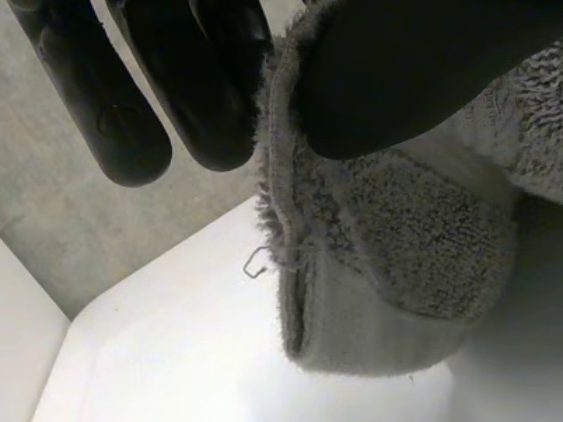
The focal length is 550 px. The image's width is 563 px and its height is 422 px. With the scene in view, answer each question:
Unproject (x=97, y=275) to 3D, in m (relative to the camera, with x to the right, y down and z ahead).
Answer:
(-0.234, 0.081, 0.704)

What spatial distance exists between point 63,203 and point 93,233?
51 millimetres

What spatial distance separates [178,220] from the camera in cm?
70.2

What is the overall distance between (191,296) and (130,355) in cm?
7.7

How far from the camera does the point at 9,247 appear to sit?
67.6cm

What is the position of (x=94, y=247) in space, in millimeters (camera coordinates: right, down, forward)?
(-235, 45, 694)

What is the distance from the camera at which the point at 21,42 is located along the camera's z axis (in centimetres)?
61.2

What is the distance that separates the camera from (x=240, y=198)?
0.706 m

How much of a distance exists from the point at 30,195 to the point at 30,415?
0.873ft

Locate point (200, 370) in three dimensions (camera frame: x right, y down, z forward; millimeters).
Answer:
(-60, 119, 419)

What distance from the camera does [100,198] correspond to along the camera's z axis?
678 millimetres

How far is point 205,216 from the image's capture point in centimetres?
70.5

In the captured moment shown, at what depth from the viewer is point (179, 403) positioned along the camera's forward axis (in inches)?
15.62

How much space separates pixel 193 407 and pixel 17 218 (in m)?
0.406

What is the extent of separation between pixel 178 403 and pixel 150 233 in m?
0.335

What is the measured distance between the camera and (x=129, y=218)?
69.1 cm

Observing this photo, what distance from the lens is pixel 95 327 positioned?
61.4 cm

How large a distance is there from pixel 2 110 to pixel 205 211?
0.266m
